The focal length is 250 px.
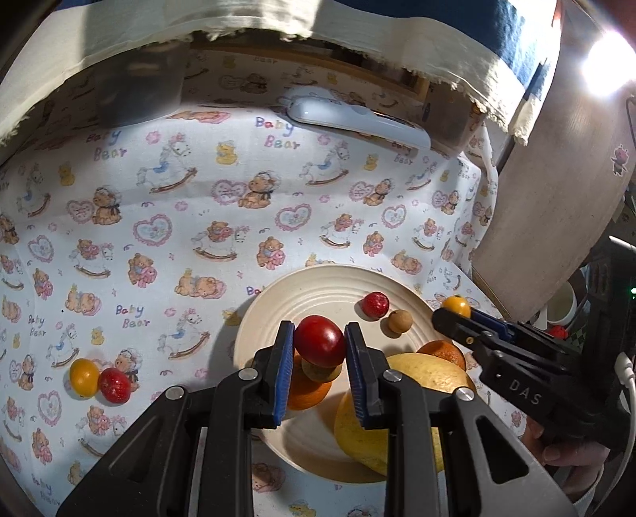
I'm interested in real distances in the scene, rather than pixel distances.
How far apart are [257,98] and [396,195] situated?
0.612 ft

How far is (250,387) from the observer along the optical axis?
7.2 cm

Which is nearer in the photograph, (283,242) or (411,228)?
(283,242)

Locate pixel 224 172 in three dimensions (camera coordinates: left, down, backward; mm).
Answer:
(69, -70, -164)

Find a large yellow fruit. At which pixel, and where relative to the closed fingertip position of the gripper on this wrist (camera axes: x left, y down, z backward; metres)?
[429, 374], offset (-0.058, 0.021, 0.024)

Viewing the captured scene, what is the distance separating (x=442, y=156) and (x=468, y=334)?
219mm

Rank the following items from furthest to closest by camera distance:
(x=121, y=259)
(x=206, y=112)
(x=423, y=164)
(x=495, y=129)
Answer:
1. (x=495, y=129)
2. (x=423, y=164)
3. (x=121, y=259)
4. (x=206, y=112)

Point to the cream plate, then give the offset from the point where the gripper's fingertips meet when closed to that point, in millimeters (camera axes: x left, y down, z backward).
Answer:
(318,286), offset (-2, -16, -97)

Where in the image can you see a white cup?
(563,306)

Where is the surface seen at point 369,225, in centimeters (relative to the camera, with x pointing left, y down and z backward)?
(-6.3, -4.7, -28.3)

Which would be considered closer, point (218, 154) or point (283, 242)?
point (218, 154)

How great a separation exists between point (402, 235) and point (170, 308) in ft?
0.912

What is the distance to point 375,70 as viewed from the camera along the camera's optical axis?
30.1cm

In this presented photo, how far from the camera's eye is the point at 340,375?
0.588 feet

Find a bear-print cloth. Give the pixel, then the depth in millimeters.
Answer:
(198, 222), 187 millimeters

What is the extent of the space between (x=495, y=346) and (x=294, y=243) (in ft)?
0.670

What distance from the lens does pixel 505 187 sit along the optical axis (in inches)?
11.47

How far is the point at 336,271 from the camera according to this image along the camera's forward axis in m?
0.235

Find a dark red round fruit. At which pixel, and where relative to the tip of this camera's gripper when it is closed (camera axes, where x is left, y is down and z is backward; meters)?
(319,339), offset (-0.002, -0.001, 0.022)

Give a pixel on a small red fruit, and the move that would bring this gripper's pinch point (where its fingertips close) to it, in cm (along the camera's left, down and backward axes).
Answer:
(375, 304), offset (-5.4, 0.2, -8.9)

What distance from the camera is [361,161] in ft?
0.678

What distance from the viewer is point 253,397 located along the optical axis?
7.2cm

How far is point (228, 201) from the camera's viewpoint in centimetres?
18.7
